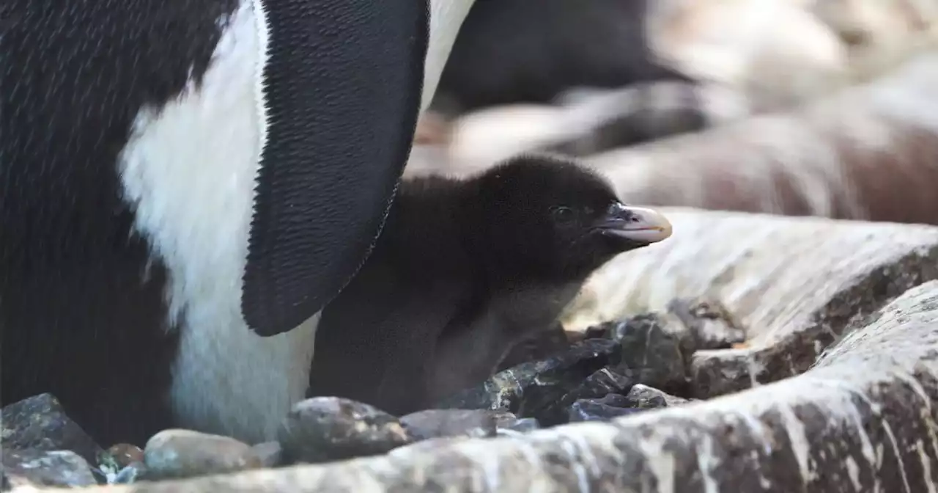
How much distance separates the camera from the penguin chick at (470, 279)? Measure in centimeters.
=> 56.7
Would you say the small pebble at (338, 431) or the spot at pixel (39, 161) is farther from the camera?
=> spot at pixel (39, 161)
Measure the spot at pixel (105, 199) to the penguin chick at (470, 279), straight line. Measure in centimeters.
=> 15.0
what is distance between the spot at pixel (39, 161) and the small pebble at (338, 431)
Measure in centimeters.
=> 14.6
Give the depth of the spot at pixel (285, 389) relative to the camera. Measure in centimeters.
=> 50.8
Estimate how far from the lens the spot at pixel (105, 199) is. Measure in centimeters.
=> 48.2
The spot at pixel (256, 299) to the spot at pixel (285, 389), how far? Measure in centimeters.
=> 4.6
